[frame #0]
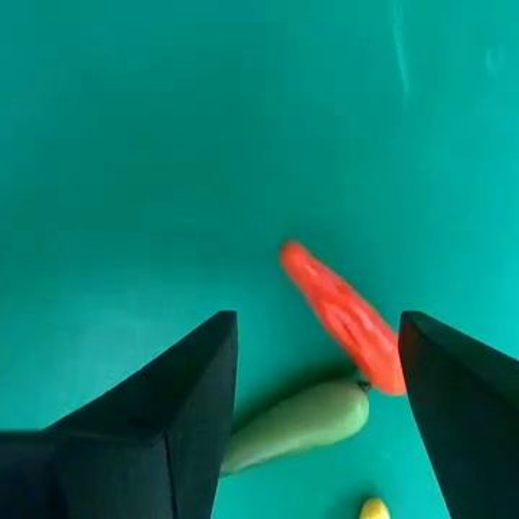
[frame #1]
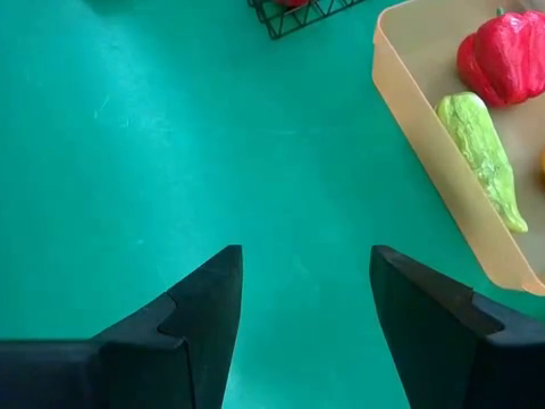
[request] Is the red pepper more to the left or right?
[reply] Right.
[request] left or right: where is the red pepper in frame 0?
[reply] Right.
